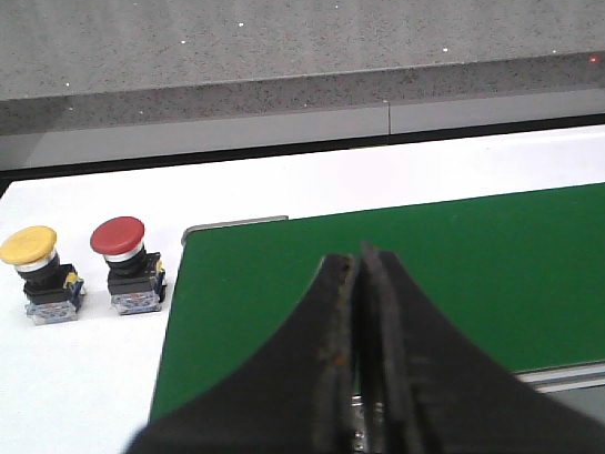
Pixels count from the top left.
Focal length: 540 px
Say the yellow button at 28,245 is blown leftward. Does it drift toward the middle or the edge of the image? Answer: the edge
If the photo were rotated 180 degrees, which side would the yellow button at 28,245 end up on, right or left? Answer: right
